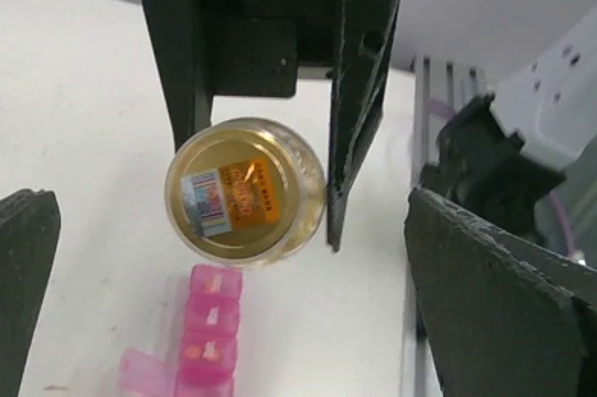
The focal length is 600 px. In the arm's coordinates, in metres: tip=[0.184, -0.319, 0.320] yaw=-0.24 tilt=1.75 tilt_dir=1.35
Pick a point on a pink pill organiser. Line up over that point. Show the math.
Pink pill organiser: pixel (194, 385)
Where the gripper would land: below the picture
Gap right in the picture ≈ 0.007 m
Gap up in the picture ≈ 0.094 m
Picture right, in the arm's axes = (cos(yaw), sin(yaw)) = (cos(-0.24), sin(-0.24)) = (0.971, -0.238)
Picture up, in the arm's axes = (-sin(yaw), cos(yaw)) = (0.238, 0.971)
Move = gap right * picture right + gap up * picture up = 0.007 * (0.971, -0.238) + 0.094 * (0.238, 0.971) = (0.029, 0.090) m
Target = tip + move = (0.184, -0.319) + (0.029, 0.090) = (0.213, -0.229) m
Length of the move = sqrt(0.029^2 + 0.090^2) = 0.095 m
Lined up before the move (within 0.02 m)? 0.095 >= 0.02, so no
